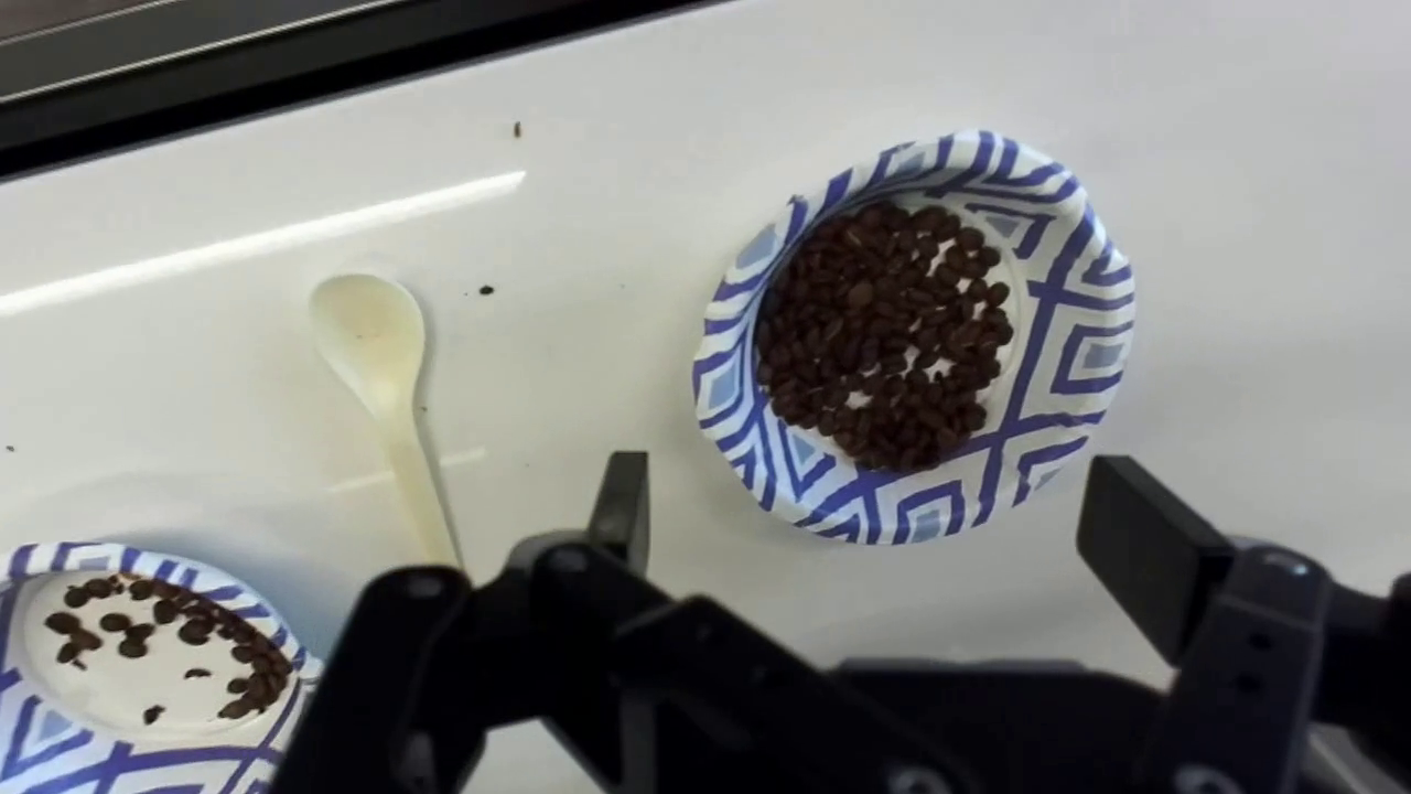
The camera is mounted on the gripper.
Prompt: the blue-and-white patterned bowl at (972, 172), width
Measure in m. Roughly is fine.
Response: 0.14

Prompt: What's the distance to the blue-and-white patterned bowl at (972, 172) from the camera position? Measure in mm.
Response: 249

